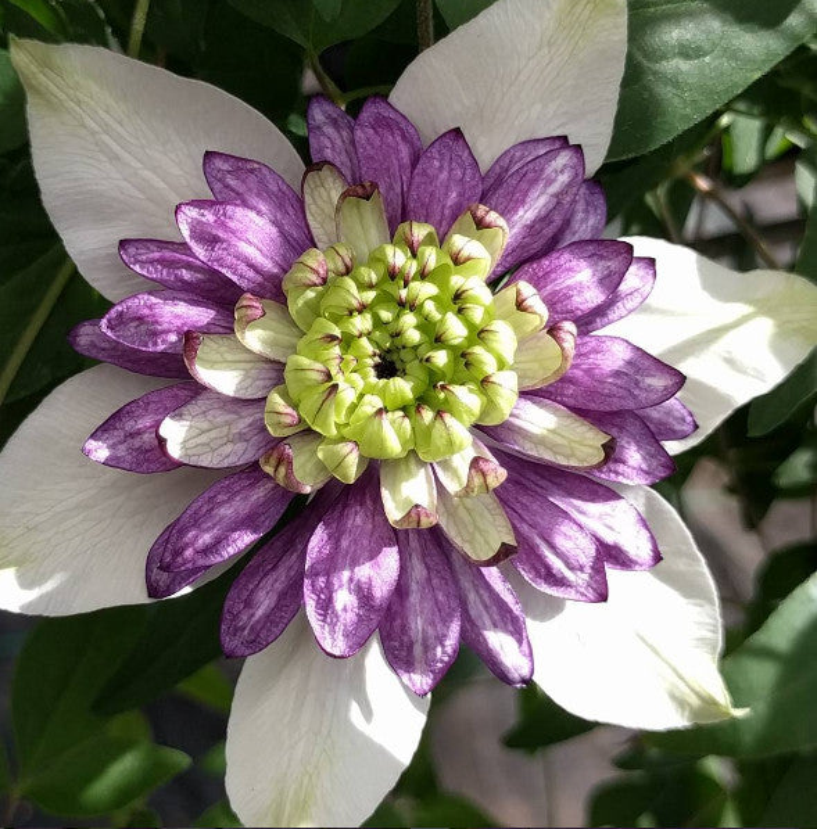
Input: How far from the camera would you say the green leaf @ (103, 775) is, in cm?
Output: ~25.7 cm.
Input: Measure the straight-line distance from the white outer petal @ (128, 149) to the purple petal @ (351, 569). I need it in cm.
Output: ~5.6 cm.
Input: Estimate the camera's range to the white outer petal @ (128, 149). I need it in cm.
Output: ~18.8 cm.
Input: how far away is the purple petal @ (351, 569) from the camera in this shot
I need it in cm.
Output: ~18.1 cm.
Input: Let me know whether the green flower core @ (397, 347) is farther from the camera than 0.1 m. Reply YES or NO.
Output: YES.
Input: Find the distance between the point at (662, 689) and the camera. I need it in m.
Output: ~0.186 m.
